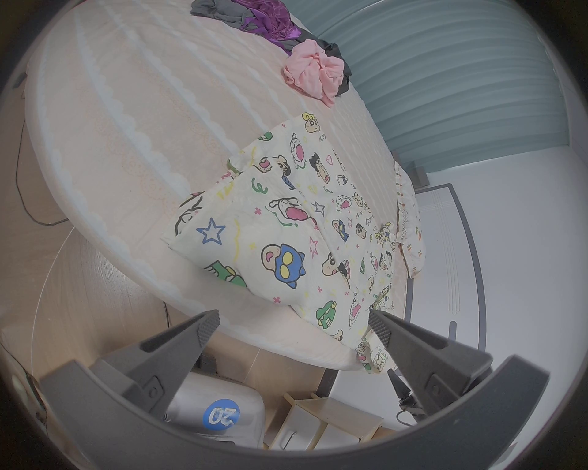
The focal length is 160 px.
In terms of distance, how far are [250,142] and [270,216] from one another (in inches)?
4.13

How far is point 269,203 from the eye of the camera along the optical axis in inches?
6.56

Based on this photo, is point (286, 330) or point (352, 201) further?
point (352, 201)

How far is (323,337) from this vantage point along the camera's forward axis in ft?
0.748

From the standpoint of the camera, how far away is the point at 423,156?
48.12 inches

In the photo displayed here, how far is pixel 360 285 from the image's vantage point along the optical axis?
1.033ft

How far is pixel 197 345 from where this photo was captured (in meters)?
0.064

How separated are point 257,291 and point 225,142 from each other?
166 mm

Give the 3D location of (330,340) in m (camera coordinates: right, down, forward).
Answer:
(0.065, 0.182, 0.239)

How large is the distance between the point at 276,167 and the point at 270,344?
21.8 centimetres

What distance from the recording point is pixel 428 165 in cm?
124.6

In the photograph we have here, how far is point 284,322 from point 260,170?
0.182 metres

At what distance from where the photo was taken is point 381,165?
0.695 metres

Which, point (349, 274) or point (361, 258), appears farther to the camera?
point (361, 258)

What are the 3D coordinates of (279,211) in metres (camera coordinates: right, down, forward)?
(-0.014, -0.025, 0.174)

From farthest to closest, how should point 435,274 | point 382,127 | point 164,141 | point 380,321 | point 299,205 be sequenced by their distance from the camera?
point 382,127, point 435,274, point 299,205, point 164,141, point 380,321

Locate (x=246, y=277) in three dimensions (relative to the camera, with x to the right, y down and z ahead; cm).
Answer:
(-4.4, 4.0, 14.5)

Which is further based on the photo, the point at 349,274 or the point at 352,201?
the point at 352,201

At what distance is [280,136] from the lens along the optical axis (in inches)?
8.59

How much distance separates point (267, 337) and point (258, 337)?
0.039ft

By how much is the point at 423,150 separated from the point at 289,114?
171.4 cm

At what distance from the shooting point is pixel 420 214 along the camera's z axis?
1049 millimetres

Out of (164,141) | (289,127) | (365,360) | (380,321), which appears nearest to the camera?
(380,321)
